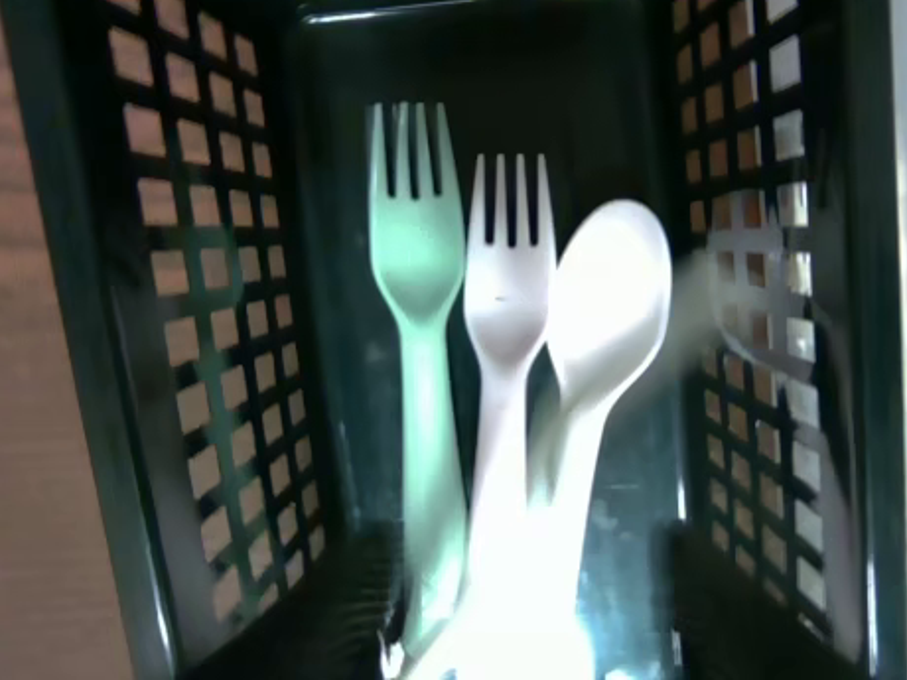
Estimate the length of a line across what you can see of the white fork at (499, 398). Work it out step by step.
Physical span ≈ 10.9 cm
Edge pixels: (486, 575), (518, 157)
Span in the image = √((518 - 486)² + (575 - 157)²) = 419 px
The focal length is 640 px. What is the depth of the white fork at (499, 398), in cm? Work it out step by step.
Depth = focal length · physical span / span in the image = 640 · 10.9 / 419 = 16.6 cm
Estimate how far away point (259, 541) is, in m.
0.132
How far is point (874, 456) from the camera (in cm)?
10.5
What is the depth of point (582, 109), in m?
0.171
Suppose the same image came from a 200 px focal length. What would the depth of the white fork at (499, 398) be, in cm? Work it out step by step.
Depth = focal length · physical span / span in the image = 200 · 10.9 / 419 = 5.2 cm
